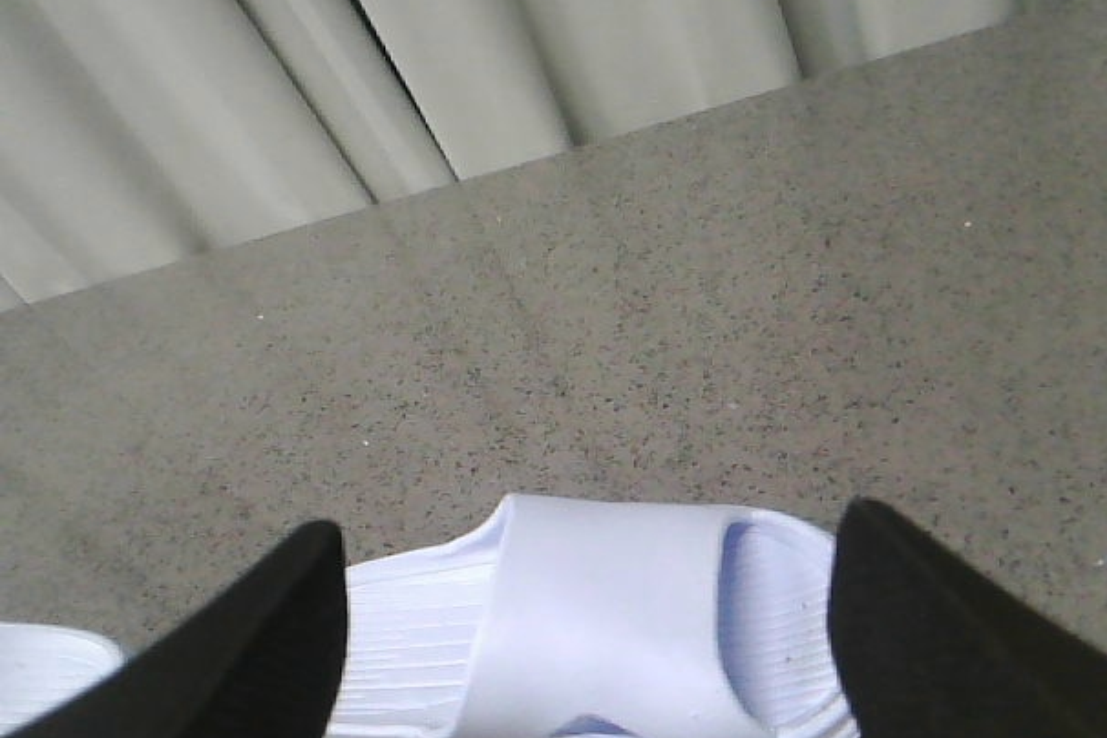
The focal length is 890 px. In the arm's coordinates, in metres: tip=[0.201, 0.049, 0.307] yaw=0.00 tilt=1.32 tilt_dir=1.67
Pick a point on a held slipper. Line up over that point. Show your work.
Held slipper: pixel (46, 669)
Going straight down, the gripper lands: below the picture
Gap right in the picture ~ -0.341 m
Gap up in the picture ~ 0.176 m
Picture right, in the arm's axes = (cos(yaw), sin(yaw)) = (cos(0.00), sin(0.00)) = (1.000, 0.000)
Picture up, in the arm's axes = (-sin(yaw), cos(yaw)) = (0.000, 1.000)
Move = gap right * picture right + gap up * picture up = -0.341 * (1.000, 0.000) + 0.176 * (0.000, 1.000) = (-0.341, 0.176) m
Target = tip + move = (0.201, 0.049) + (-0.341, 0.176) = (-0.140, 0.225) m
Length of the move = sqrt((-0.341)**2 + 0.176**2) = 0.384 m
Lined up before moving (within 0.02 m)? 0.384 >= 0.02, so no
